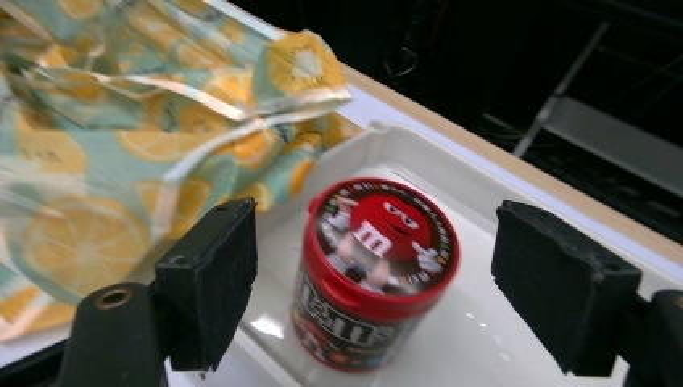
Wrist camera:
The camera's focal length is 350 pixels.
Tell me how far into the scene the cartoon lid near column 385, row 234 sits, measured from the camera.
14.0 cm
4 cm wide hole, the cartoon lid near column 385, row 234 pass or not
no
